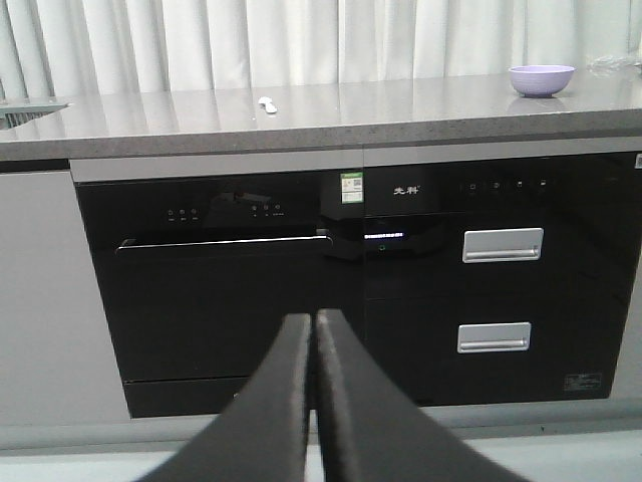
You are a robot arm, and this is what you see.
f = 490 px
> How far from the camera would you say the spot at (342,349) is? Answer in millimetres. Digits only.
97
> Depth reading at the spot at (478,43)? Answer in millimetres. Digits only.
1503
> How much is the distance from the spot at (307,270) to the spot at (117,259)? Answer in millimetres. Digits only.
401
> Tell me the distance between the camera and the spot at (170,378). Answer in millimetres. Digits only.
1182
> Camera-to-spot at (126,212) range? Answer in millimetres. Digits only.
1026
